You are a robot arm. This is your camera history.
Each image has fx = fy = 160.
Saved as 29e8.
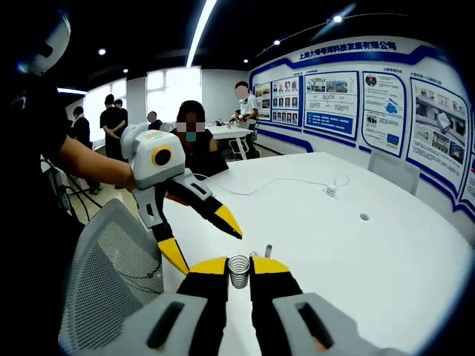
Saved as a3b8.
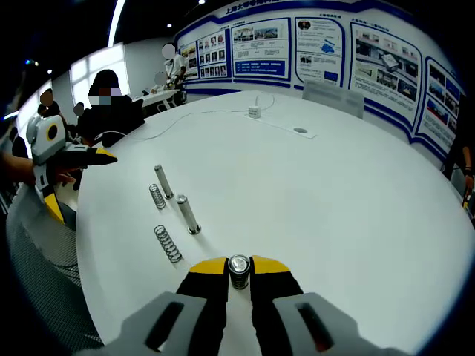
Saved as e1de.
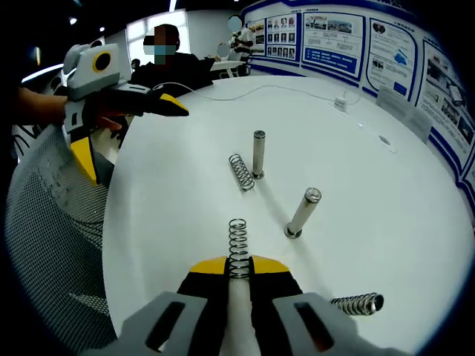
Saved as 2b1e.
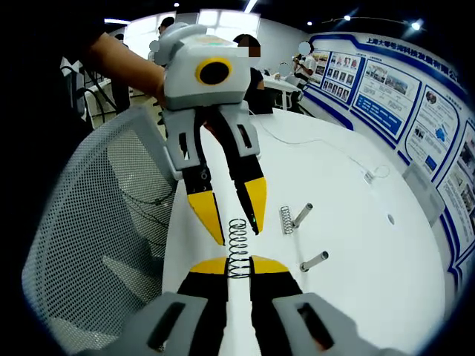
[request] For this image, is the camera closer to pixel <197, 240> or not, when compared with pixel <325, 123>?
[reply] Yes
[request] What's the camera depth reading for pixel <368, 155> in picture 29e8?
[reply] Roughly 161.3 cm.
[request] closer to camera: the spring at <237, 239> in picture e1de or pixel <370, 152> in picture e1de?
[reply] The spring at <237, 239> in picture e1de is closer.
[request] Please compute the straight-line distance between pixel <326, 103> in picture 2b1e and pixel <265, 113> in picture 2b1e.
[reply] Estimated: 319.4 cm.
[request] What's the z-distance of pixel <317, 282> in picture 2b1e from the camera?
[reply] 19.0 cm from the camera.
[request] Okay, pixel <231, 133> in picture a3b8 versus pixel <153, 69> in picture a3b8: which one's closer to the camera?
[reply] I'd say pixel <231, 133> in picture a3b8.
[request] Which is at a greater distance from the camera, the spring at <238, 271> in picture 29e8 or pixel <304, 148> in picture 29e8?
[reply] Pixel <304, 148> in picture 29e8, I'd say.
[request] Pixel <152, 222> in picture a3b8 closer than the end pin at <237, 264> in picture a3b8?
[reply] No
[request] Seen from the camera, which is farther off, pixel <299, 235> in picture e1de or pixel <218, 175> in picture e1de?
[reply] Pixel <218, 175> in picture e1de, it's more distant.
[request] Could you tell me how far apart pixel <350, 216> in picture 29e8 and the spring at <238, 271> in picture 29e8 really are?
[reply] My estimate is 48.1 cm.
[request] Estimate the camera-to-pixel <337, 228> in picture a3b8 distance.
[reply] 17.4 cm or so.
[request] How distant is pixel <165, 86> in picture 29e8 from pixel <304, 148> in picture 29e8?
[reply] Best guess: 402.3 cm.
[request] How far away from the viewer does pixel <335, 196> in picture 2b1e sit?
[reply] Estimated at 34.0 cm.
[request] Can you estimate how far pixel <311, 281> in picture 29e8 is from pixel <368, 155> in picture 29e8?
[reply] About 221.9 cm.
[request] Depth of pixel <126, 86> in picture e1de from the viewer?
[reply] It's roughly 14.3 cm from the lens.
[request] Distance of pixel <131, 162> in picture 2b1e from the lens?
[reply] About 22.3 cm.
